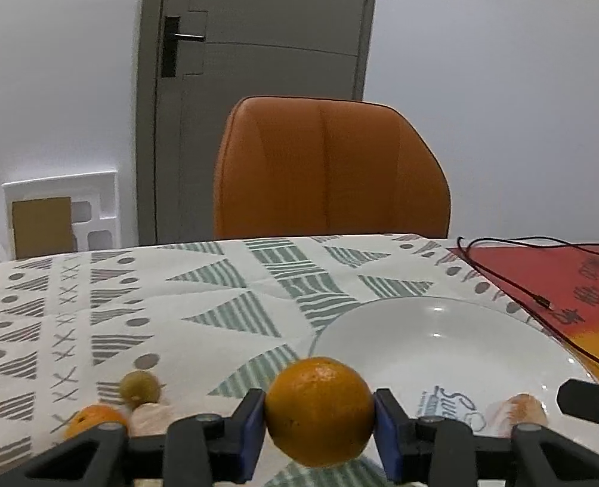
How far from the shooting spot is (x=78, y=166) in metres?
1.507

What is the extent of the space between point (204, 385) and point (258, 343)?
0.061 meters

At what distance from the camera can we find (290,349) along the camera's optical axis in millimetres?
332

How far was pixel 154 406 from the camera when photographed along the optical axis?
24.7 centimetres

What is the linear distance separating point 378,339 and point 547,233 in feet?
2.747

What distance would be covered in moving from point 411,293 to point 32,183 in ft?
4.973

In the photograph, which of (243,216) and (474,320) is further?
(243,216)

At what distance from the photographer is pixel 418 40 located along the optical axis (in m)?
1.383

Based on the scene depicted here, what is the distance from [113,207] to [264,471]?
1550 mm

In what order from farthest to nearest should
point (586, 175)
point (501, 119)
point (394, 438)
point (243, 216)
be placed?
1. point (501, 119)
2. point (586, 175)
3. point (243, 216)
4. point (394, 438)

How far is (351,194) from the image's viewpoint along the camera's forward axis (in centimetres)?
85.1

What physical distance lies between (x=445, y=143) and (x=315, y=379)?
1.316 metres

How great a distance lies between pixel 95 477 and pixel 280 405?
0.071 meters

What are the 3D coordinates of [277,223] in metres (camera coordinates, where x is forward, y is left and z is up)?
(0.753, 0.037, 0.034)

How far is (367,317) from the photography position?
0.327 metres

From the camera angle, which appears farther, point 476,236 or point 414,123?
point 414,123

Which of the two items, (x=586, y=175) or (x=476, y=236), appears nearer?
(x=586, y=175)

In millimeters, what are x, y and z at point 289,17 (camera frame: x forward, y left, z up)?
(1554, 49, 876)

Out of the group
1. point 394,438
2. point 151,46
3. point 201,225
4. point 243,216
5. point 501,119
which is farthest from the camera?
point 201,225

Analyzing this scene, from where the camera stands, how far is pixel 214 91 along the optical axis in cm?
158.1

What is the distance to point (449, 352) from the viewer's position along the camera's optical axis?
0.328 metres

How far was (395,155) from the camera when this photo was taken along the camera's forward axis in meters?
0.856

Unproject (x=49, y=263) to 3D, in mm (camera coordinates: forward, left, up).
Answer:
(439, 278, -15)
